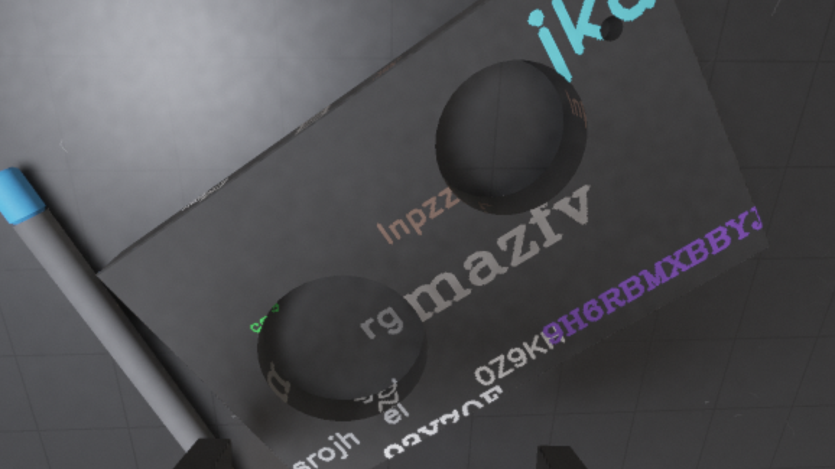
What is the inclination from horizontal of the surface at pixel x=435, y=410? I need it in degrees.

about 0°

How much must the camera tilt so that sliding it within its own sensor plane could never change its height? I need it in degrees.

about 21°

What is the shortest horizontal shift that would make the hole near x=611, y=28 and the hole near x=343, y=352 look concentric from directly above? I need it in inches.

about 4.2 inches

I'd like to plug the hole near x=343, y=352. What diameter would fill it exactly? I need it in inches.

about 1.9 inches

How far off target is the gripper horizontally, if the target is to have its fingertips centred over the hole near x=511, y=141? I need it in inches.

about 3.6 inches

